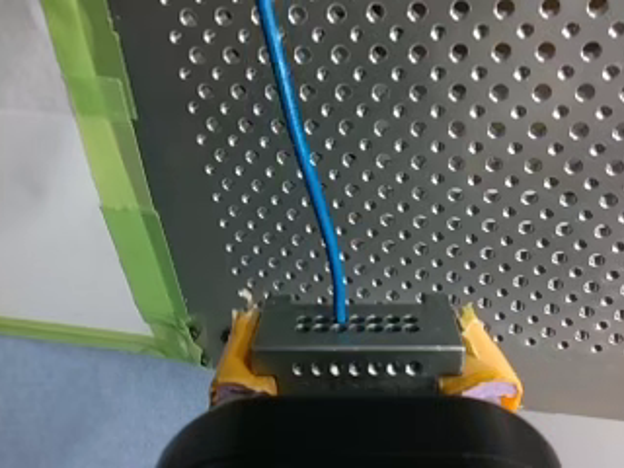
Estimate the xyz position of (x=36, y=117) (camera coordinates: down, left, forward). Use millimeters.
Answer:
(-74, 175, 390)

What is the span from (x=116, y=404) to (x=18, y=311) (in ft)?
0.41

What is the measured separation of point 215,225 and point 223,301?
7.0 centimetres

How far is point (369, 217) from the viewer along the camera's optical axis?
35.8 centimetres

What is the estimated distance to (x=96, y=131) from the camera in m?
0.38

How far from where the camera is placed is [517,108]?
11.73 inches

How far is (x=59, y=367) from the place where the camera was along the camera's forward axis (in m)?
0.56

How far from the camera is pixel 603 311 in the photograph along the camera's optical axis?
0.35m

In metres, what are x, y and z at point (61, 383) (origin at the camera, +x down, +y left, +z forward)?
(0.142, 0.237, 0.570)

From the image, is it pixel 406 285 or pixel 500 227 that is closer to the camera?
pixel 500 227

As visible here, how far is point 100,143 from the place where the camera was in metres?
0.38

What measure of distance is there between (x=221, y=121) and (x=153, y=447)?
0.38 meters

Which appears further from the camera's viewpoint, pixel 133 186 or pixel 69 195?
pixel 69 195

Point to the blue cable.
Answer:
(307,166)

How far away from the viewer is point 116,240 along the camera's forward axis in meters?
0.43

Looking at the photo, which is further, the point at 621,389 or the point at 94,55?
the point at 621,389

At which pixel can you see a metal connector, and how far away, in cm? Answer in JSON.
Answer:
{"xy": [357, 330], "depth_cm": 11.9}

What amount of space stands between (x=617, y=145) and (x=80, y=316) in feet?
1.40

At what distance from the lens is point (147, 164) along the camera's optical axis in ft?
1.26
